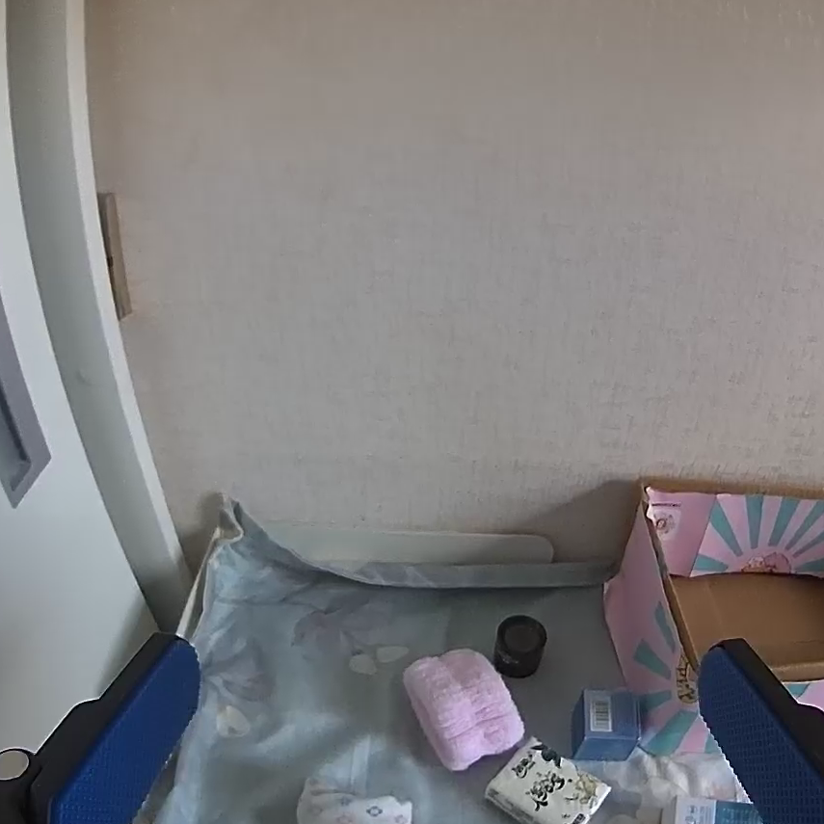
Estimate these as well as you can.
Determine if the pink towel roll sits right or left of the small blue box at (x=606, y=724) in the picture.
left
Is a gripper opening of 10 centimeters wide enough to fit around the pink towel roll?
yes
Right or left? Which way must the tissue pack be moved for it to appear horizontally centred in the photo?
left
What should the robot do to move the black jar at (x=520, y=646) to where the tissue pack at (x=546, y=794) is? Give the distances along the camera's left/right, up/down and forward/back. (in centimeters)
1.0 centimeters right; 8.1 centimeters down; 8.8 centimeters back
